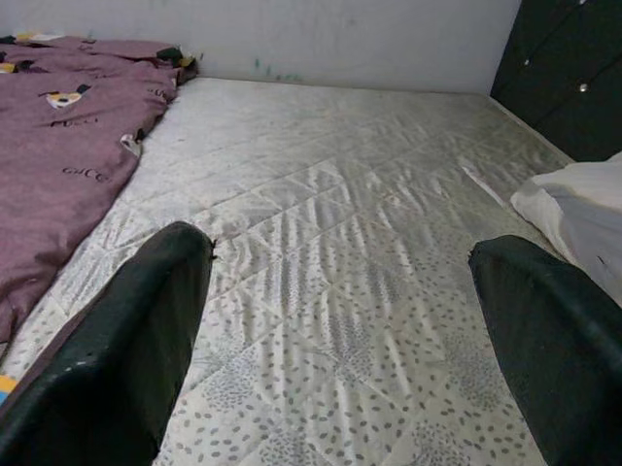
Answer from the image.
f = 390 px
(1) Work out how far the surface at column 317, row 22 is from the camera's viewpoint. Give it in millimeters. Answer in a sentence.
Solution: I'd say 1314 millimeters.
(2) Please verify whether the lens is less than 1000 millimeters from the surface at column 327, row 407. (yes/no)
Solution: Yes
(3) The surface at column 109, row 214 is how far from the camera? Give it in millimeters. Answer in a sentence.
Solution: It's 708 millimeters away.
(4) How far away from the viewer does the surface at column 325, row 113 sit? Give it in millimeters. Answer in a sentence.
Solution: The surface at column 325, row 113 sits about 1190 millimeters away.
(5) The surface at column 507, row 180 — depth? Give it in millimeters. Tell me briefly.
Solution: Looks like 959 millimeters.
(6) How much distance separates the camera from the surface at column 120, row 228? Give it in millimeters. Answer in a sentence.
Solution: That's 679 millimeters.
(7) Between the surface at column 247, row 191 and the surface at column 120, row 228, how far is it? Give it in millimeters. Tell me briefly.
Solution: About 246 millimeters, straight-line.
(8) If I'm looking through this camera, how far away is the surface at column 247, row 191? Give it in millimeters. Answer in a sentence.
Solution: I'd say 802 millimeters.
